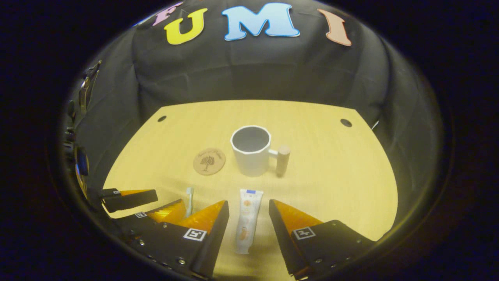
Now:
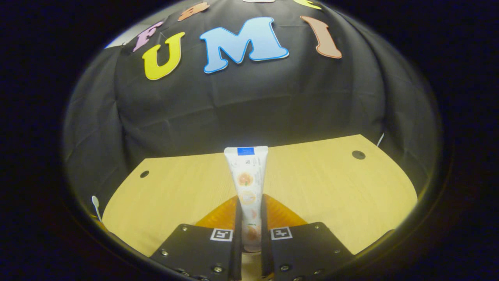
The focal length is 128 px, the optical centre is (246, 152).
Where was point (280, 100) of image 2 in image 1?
[286, 67]
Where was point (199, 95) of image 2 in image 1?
[218, 56]
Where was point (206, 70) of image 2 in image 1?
[226, 38]
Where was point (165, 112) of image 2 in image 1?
[185, 68]
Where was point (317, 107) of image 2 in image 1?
[317, 78]
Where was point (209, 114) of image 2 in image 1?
[225, 71]
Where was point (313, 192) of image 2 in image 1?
[295, 135]
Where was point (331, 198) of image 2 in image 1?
[308, 142]
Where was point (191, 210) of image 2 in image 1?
[205, 139]
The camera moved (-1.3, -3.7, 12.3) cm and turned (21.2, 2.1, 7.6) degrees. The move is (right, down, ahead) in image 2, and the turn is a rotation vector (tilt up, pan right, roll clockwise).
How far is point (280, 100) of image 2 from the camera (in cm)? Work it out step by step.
Same point in image 1: (286, 67)
Lens distortion: too large to triangulate
Estimated depth ≈ 40.8 cm
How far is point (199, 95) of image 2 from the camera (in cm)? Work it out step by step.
Same point in image 1: (218, 56)
Lens distortion: too large to triangulate
Estimated depth ≈ 43.5 cm
